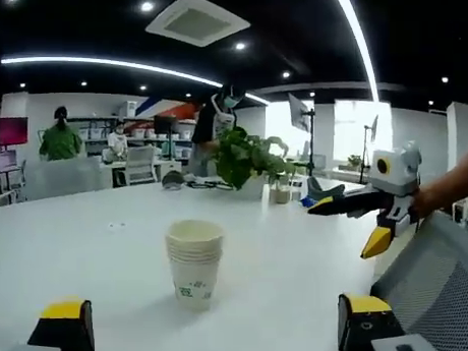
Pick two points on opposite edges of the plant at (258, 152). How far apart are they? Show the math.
Real size: about 31.9 cm
Endpoints: (216, 163), (287, 146)
Apparent size = sqrt((287 - 216)^2 + (163 - 146)^2) = 73 px
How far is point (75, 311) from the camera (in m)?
0.08
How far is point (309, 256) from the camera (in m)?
0.42
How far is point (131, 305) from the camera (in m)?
0.27
